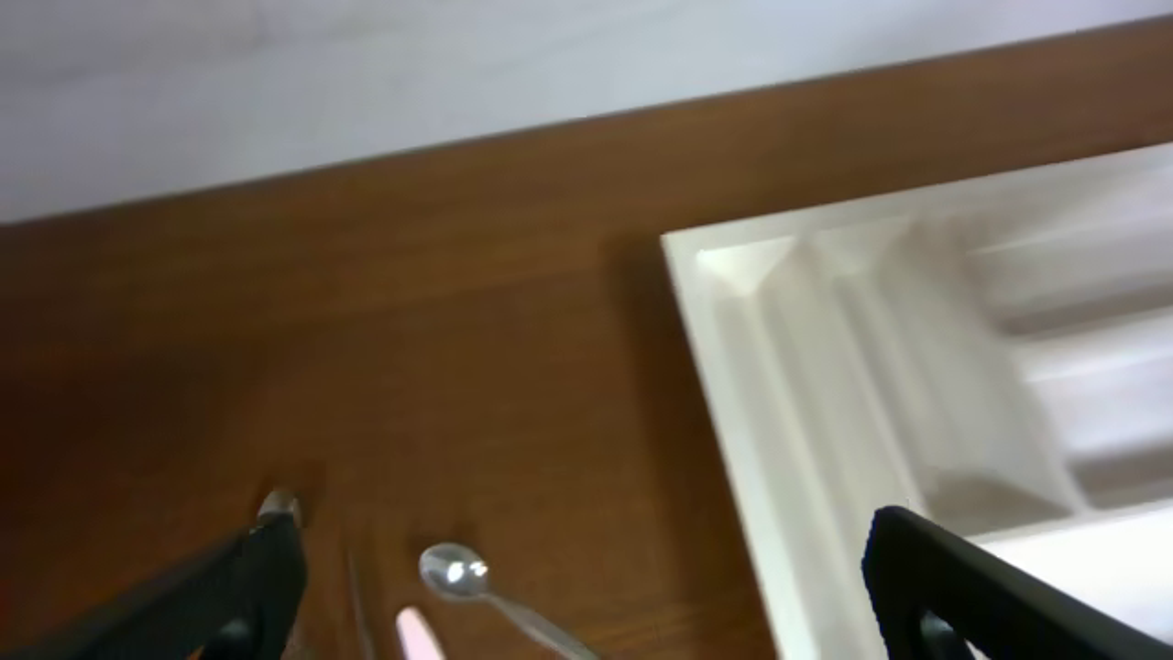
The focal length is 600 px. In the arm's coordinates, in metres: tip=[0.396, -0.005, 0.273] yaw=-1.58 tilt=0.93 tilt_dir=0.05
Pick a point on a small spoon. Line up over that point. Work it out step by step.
Small spoon: pixel (453, 572)
Going straight down, the gripper lands at: (624, 609)
Error right in the image ~ -0.100 m
Error up in the image ~ 0.019 m
Image right, in the arm's axes = (cos(yaw), sin(yaw)) = (cos(-1.58), sin(-1.58)) = (-0.009, -1.000)
Image up, in the arm's axes = (-sin(yaw), cos(yaw)) = (1.000, -0.009)
Move = error right * image right + error up * image up = -0.100 * (-0.009, -1.000) + 0.019 * (1.000, -0.009) = (0.020, 0.100) m
Target = tip + move = (0.396, -0.005) + (0.020, 0.100) = (0.416, 0.095) m
Length of the move = sqrt(0.020**2 + 0.100**2) = 0.102 m
Lined up to begin with (within 0.02 m)? 0.102 >= 0.02, so no
